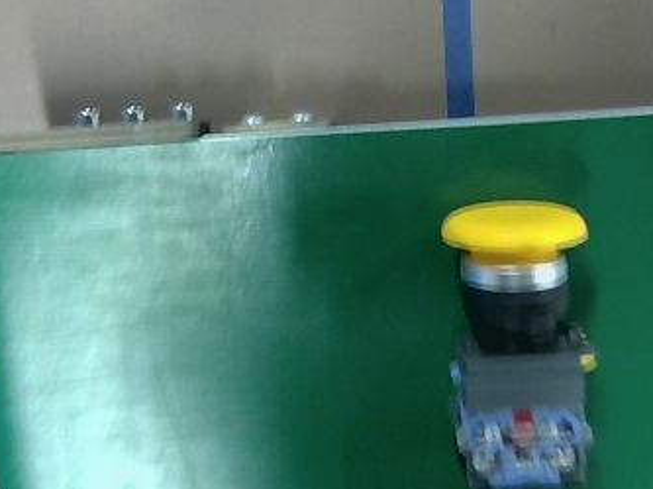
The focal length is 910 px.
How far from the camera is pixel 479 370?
26.2 centimetres

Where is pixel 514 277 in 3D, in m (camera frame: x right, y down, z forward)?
(0.054, 0.010, 0.261)

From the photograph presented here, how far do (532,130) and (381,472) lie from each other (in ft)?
0.373

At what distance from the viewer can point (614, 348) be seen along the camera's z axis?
0.900 feet

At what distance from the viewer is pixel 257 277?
27.5 cm

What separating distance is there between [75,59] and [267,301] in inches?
5.01

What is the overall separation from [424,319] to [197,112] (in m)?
0.122

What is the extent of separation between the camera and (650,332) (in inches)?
10.76

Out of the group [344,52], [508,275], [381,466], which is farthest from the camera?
[344,52]

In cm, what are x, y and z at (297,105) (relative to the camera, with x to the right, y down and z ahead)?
(-1.1, -5.1, 33.5)

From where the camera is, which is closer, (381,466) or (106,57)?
(381,466)

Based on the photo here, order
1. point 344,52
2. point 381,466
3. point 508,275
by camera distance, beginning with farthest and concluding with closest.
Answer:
point 344,52 > point 381,466 > point 508,275

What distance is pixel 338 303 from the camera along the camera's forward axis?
275 mm

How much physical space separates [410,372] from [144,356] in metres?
0.082

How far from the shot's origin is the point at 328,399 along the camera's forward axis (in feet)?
0.918

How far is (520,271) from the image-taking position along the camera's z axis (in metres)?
0.261

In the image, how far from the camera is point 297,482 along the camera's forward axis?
0.284 metres

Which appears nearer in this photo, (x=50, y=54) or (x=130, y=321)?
(x=130, y=321)

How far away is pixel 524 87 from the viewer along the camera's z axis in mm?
331

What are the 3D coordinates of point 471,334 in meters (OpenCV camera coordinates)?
(0.044, 0.027, 0.275)

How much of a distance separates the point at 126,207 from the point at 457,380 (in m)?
0.112

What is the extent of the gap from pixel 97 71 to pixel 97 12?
21mm
